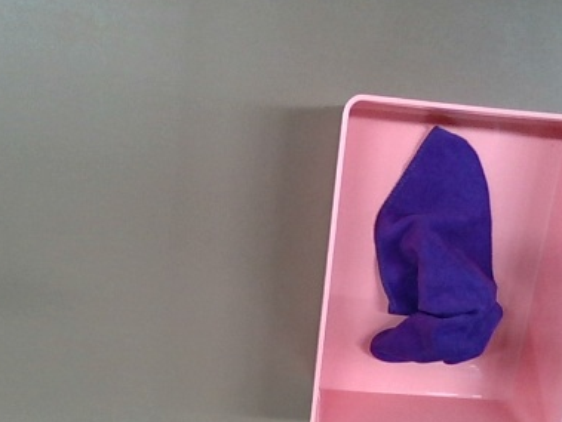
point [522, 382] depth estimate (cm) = 60
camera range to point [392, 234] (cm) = 57
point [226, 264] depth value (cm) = 59
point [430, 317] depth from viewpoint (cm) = 55
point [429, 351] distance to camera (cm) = 54
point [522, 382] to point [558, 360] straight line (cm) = 8
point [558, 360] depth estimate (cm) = 53
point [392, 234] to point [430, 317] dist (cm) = 9
